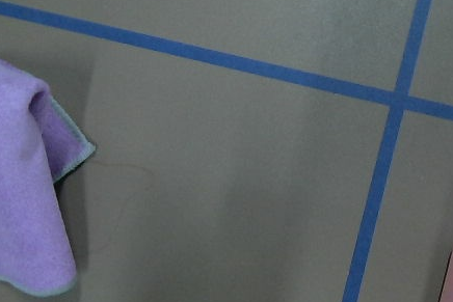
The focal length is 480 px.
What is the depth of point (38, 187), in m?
0.29
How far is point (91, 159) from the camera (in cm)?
34.1
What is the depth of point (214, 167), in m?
0.34
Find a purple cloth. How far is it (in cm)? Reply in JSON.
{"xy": [11, 141], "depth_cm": 26.9}
